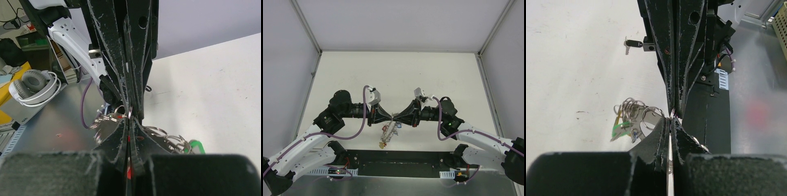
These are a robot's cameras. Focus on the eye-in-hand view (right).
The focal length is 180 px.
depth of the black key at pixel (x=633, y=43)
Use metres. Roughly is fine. 0.51
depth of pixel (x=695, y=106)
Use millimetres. 454
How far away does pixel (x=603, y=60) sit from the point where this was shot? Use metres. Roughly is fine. 0.48
